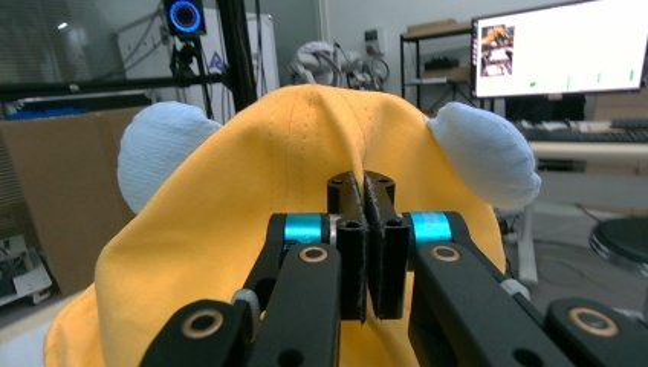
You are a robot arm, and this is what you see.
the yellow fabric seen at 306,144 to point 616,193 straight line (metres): 1.82
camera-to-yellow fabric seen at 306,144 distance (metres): 0.14
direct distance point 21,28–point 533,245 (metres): 3.25
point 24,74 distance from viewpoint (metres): 2.06
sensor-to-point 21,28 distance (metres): 2.02
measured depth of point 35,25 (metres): 2.06
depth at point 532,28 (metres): 1.39
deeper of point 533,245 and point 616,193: point 533,245
